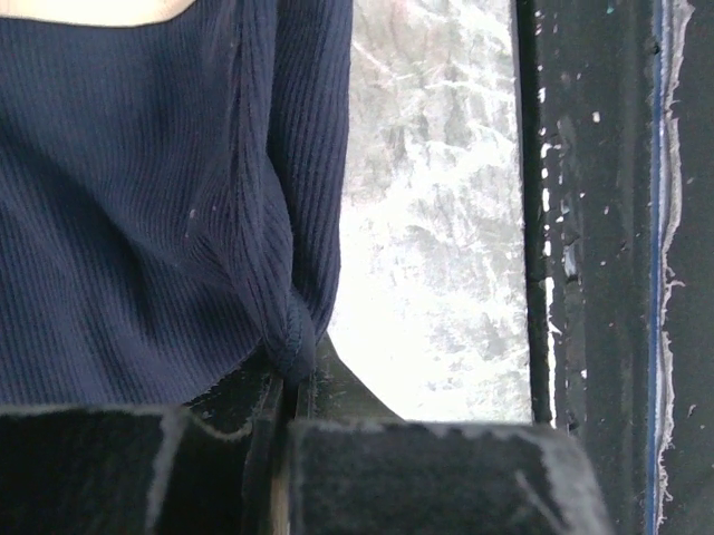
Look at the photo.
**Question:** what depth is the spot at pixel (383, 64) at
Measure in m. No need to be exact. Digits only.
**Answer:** 0.18

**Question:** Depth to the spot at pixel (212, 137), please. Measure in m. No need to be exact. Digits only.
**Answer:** 0.13

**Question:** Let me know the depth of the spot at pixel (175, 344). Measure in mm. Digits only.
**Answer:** 148

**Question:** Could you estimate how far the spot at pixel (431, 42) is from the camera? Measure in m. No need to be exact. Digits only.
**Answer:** 0.18

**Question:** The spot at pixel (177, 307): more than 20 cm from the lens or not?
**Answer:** Nope.

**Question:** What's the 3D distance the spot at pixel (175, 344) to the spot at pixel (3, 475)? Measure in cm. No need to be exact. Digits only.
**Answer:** 12

